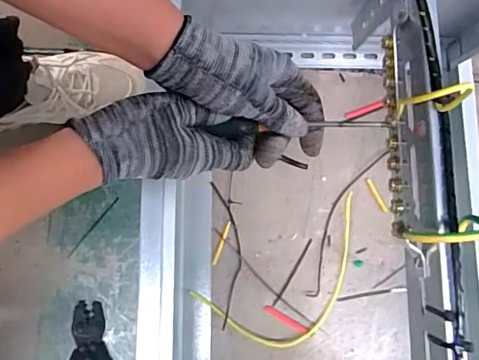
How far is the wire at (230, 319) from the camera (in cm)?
62.0
